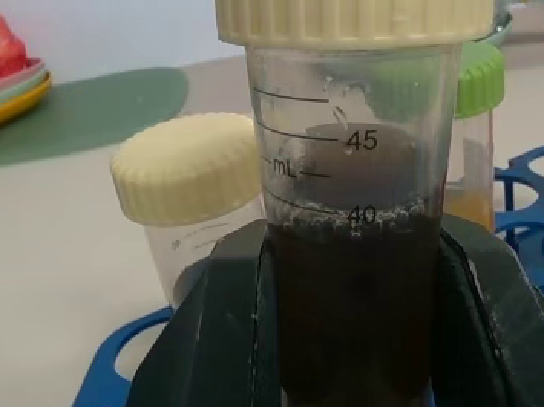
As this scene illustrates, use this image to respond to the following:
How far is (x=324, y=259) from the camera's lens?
76 millimetres

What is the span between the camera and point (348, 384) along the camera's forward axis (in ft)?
0.27

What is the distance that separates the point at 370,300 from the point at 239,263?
0.056 ft

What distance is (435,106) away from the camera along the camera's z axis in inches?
2.80

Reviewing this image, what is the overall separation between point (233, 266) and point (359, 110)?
0.03 m

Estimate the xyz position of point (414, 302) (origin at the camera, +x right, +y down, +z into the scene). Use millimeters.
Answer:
(18, 13, 79)

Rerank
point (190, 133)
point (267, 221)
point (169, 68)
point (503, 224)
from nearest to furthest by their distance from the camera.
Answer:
1. point (267, 221)
2. point (190, 133)
3. point (503, 224)
4. point (169, 68)

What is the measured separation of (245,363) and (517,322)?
0.03 meters

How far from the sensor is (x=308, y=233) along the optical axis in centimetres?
7.6

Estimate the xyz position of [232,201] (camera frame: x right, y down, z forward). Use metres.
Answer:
(-0.008, -0.001, 0.126)

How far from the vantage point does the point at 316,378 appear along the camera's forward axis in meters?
0.08

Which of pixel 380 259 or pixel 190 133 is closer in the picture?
pixel 380 259

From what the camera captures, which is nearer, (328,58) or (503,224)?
(328,58)

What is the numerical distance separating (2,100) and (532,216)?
468 mm

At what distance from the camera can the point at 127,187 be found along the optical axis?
4.96 inches

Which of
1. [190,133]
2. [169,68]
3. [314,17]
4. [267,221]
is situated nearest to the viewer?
[314,17]

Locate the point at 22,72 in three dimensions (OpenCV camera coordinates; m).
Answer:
(-0.227, -0.120, 0.553)

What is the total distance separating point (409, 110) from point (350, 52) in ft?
0.03

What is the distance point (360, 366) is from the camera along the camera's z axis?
0.08 meters

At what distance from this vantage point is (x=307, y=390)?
85 mm

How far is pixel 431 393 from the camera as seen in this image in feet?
0.29

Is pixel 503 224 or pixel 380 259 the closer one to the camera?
pixel 380 259
